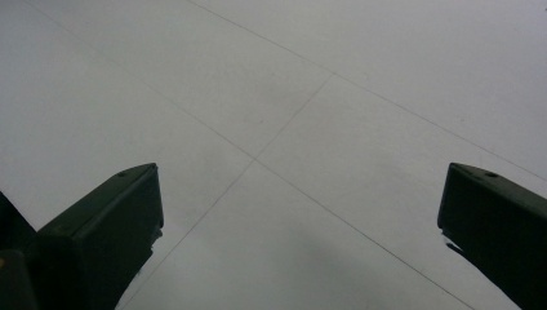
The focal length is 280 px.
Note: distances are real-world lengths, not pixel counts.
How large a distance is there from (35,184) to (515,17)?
38.5 cm

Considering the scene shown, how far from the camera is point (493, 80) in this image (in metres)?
0.20

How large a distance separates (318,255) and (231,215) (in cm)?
5.2

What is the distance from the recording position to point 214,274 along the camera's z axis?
144 mm

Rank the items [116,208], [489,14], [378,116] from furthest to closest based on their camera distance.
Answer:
[489,14] > [378,116] > [116,208]

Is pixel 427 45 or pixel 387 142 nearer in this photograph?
pixel 387 142

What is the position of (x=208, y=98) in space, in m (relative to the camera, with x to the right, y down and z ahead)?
(-0.046, -0.040, 0.201)

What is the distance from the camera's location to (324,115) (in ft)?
0.63

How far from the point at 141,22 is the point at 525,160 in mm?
305

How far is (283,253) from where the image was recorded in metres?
0.15

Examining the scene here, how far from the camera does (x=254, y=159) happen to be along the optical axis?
177 mm

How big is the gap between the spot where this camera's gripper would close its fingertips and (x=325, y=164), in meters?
0.07

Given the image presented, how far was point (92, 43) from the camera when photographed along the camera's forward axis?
0.23 metres

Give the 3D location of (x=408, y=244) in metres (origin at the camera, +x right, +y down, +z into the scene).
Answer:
(0.072, 0.048, 0.149)

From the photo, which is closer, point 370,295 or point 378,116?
point 370,295

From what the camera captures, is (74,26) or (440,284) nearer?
(440,284)

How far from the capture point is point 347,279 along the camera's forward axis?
0.465ft

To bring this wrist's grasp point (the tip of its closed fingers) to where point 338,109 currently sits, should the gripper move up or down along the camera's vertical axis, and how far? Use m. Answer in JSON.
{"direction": "up", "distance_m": 0.038}

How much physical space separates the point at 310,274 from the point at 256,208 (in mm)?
46

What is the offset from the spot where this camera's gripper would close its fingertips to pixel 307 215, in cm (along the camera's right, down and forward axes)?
(1.1, 2.8, 4.6)

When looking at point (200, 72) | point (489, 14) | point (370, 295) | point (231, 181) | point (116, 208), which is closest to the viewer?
point (116, 208)

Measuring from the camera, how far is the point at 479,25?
23.5 centimetres

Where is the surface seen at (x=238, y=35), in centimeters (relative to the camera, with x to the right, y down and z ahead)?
(-2.9, -9.9, 23.3)

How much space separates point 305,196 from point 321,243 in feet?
0.09

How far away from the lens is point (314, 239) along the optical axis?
15.2cm

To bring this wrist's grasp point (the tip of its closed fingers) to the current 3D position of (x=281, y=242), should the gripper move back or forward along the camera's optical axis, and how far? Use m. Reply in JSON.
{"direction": "forward", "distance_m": 0.039}

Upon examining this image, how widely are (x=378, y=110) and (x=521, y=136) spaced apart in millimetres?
92
